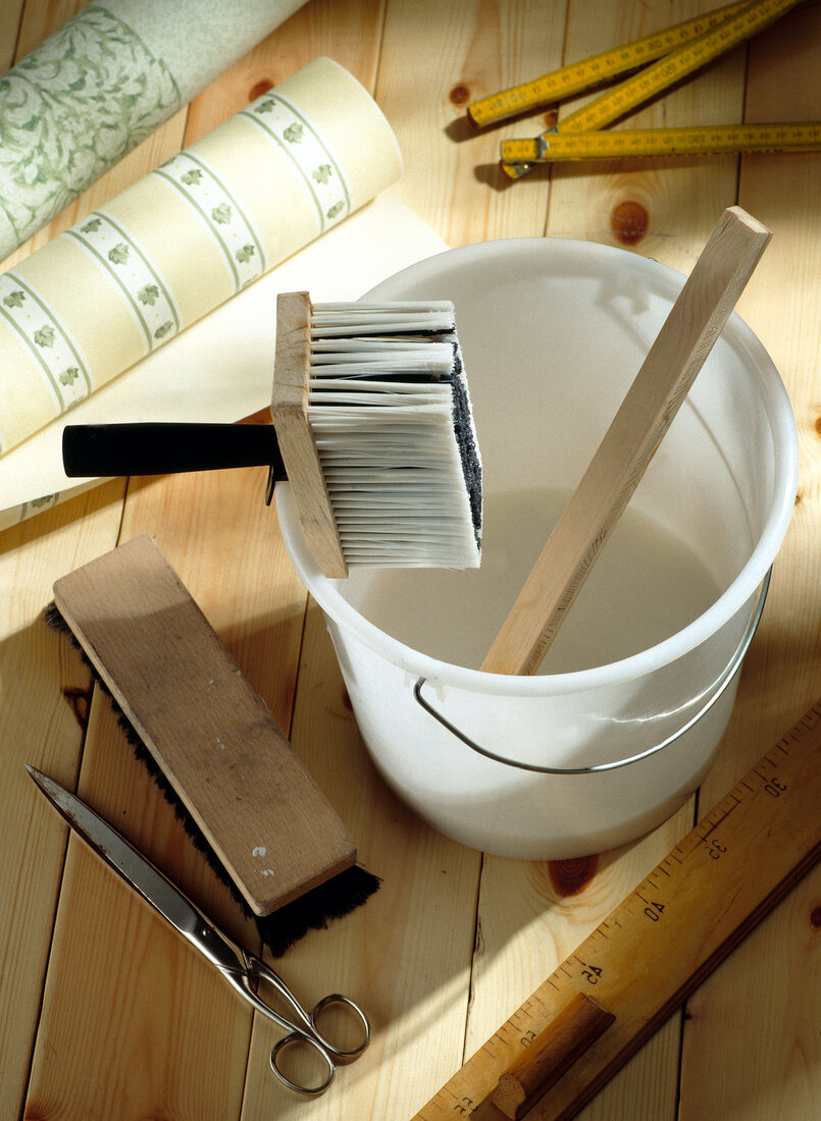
A straight line from the black bristle brush at (210, 742) to the smoothing brush at (342, 436) would be 0.297 meters long.
A straight line from the scissors at (211, 942) to the wooden stirring stick at (629, 441) would be 0.375 meters long.
A straight line from the bucket rim at (649, 654) to the spot at (370, 498) would be 0.149 meters long.
A straight line from the spot at (303, 909) to the spot at (382, 350) would be 0.365 meters long.
From the viewpoint of this photo, the black bristle brush at (210, 742) is 1.006 meters away.
